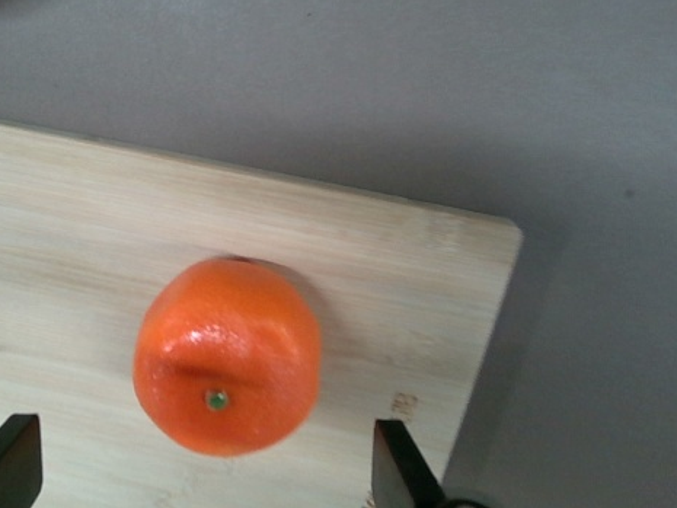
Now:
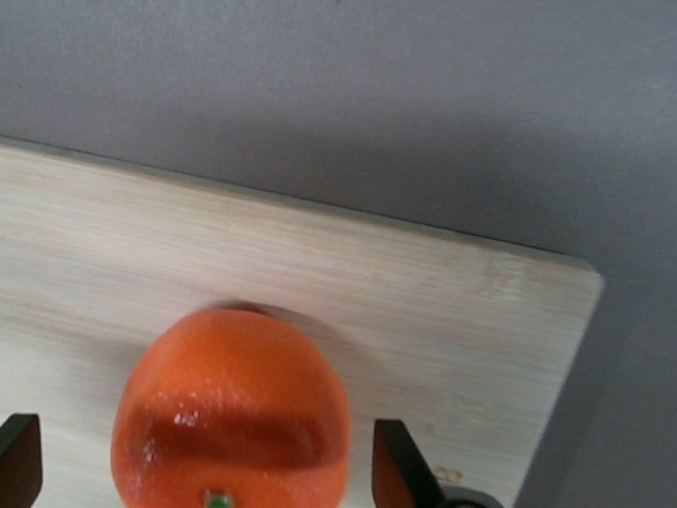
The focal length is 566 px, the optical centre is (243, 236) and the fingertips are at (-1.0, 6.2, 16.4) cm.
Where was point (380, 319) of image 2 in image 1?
[346, 269]
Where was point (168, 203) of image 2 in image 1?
[176, 176]
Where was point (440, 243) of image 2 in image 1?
[392, 206]
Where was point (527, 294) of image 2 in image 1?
[463, 246]
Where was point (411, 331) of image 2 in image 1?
[371, 278]
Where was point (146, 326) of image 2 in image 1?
[158, 279]
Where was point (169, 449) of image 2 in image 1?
[178, 364]
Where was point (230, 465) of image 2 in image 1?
[225, 374]
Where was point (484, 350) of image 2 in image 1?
[430, 292]
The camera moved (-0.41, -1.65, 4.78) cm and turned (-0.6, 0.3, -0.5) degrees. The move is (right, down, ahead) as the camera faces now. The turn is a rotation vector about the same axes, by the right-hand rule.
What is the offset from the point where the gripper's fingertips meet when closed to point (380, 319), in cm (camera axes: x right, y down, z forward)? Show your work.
Same point in image 1: (346, 269)
Lens distortion: small
With the camera's turn undone = (346, 269) rotated by (0.6, -0.3, 0.5) degrees = (343, 264)
Disparity in y = 264 − 319 = -55 px
Pixels from centre = 264 − 236 = 28 px
Depth = (focal length × move down − pixels from centre × move ahead) ÷ disparity = (566 × (-1.65) − 28 × 4.78) ÷ (-55) = (-933.9 − 133.84) ÷ (-55) = -1067.74 ÷ (-55) = 19.4 cm
Right of the camera = (x − centre x) × depth ÷ focal length = (380 − 243) × 19.4 ÷ 566 = 4.7 cm
Down from the camera = (y − centre y) × depth ÷ focal length = (319 − 236) × 19.4 ÷ 566 = 2.8 cm
Offset = (right, down, depth) − fingertips = (4.7, 2.8, 19.4) − (-1.0, 6.2, 16.4) = (5.7, -3.4, 3.0) cm
Would the fingertips close on that exact spot? no
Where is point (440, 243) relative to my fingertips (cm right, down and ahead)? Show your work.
Same point in image 1: (392, 206)
Lens distortion: small
With the camera's turn undone = (392, 206) rotated by (0.6, -0.3, 0.5) degrees = (389, 201)
Disparity in x = 389 − 440 = -51 px
Pixels from centre = 389 − 243 = 146 px
Depth = (focal length × move right − pixels from centre × move ahead) ÷ disparity = (566 × (-0.41) − 146 × 4.78) ÷ (-51) = (-232.06 − 697.88) ÷ (-51) = -929.94 ÷ (-51) = 18.2 cm
Right of the camera = (x − centre x) × depth ÷ focal length = (440 − 243) × 18.2 ÷ 566 = 6.3 cm
Down from the camera = (y − centre y) × depth ÷ focal length = (243 − 236) × 18.2 ÷ 566 = 0.2 cm
Offset = (right, down, depth) − fingertips = (6.3, 0.2, 18.2) − (-1.0, 6.2, 16.4) = (7.3, -6.0, 1.8) cm
Would the fingertips close on that exact spot? no
